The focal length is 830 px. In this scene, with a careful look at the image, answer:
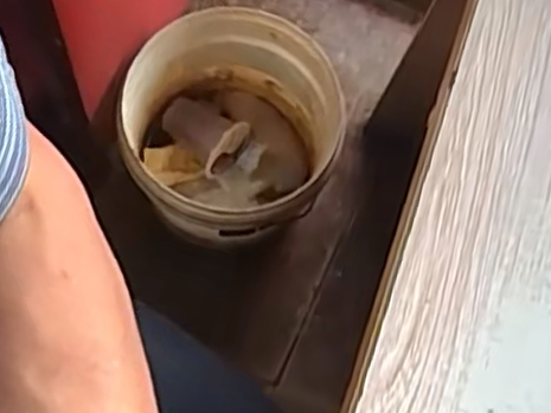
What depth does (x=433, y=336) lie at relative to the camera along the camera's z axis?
384 millimetres

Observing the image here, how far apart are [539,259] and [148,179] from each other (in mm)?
569

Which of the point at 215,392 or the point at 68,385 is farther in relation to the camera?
the point at 215,392

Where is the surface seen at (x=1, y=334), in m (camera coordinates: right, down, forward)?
(-0.106, 0.050, 0.315)

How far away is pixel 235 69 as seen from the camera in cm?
110.0

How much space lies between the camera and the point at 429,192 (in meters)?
0.412

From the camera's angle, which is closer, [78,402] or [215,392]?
[78,402]

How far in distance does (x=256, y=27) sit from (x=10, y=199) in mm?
720

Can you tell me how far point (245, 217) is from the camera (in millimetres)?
939

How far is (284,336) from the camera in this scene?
3.681 feet

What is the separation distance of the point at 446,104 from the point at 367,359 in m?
0.136

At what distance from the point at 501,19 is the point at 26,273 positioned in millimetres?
280

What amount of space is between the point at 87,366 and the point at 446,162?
20.3 cm

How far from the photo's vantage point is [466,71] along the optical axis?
1.400 ft

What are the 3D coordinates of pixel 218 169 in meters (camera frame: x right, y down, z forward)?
(-0.078, -0.050, 1.120)

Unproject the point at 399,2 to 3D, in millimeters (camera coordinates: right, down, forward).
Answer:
(184, -304, 1246)

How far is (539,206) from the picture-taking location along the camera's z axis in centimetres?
40.9

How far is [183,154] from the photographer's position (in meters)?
1.115

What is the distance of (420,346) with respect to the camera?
0.382 meters

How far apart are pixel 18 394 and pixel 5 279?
0.146 feet
